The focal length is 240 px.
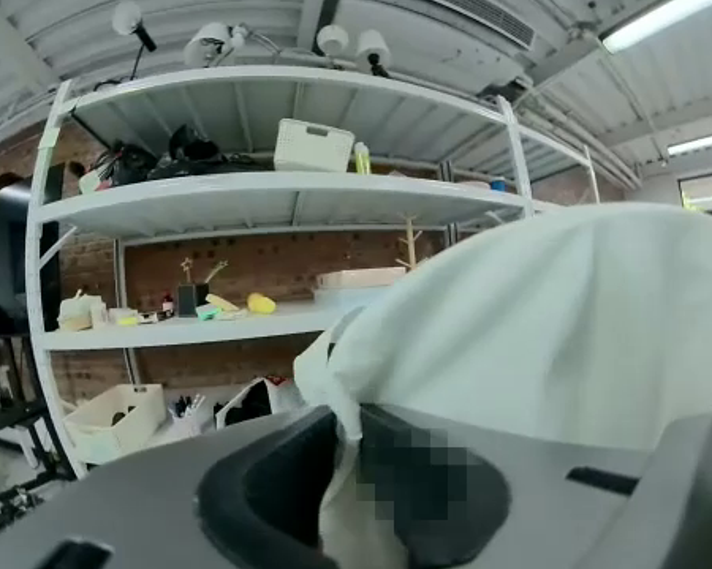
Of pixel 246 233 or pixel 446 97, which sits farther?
pixel 246 233

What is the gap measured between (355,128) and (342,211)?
0.446 metres

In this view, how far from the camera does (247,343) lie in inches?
47.32

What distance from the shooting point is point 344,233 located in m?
1.365

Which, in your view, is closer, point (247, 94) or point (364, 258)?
point (247, 94)

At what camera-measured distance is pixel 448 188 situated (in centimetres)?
81.3

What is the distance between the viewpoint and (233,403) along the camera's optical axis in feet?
2.398

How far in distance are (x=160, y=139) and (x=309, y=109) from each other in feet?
2.340

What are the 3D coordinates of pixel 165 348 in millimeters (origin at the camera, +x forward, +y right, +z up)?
(1051, -1031, -344)

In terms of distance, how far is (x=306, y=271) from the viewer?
4.263 ft

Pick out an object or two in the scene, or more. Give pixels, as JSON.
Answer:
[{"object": "cloth", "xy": [564, 331]}]

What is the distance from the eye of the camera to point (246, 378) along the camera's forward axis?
47.00 inches

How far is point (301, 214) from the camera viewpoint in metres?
1.025

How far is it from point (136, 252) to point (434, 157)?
1.830m

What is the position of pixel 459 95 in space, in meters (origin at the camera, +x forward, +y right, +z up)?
(1.471, 0.793, 1.428)

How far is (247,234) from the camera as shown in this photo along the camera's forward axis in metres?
1.196

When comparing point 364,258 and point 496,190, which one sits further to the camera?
point 364,258

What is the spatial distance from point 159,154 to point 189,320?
973 millimetres
